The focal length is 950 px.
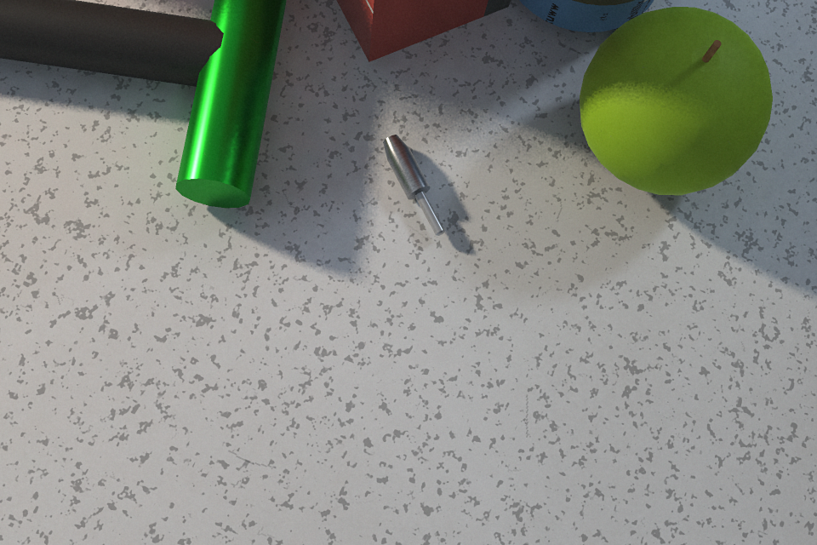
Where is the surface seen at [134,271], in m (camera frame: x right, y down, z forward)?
(-0.099, 0.000, 0.345)

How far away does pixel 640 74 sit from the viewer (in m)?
0.320

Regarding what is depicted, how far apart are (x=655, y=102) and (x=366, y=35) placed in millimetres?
114

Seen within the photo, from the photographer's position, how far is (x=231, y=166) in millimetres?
333

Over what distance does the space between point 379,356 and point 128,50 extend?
14.3 cm

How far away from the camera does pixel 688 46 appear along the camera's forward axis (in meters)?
0.319

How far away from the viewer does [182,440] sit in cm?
32.8

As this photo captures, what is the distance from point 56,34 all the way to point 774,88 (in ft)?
0.919

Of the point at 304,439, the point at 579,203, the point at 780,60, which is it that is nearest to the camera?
the point at 304,439

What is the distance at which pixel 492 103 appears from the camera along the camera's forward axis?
1.233ft

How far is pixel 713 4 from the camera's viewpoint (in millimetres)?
398

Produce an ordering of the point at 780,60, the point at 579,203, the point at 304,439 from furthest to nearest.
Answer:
1. the point at 780,60
2. the point at 579,203
3. the point at 304,439

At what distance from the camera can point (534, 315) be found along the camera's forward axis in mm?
352

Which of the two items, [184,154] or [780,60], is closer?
[184,154]

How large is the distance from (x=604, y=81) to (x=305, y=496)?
17.6cm

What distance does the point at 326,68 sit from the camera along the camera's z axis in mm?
375

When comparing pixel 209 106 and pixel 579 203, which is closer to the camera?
pixel 209 106

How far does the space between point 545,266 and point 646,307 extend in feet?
0.133

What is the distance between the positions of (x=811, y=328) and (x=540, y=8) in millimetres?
161

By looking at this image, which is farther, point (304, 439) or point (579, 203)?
point (579, 203)

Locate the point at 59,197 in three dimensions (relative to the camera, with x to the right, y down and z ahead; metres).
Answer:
(-0.128, -0.028, 0.350)

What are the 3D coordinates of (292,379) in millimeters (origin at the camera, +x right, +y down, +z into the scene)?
(-41, 38, 338)

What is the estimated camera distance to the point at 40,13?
1.127 ft
